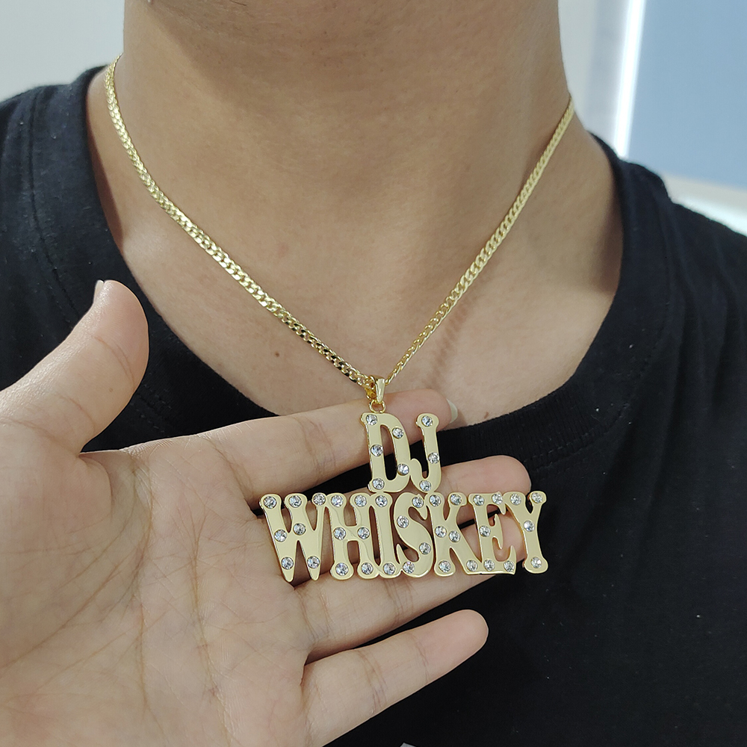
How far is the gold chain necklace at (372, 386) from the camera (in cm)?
24.7
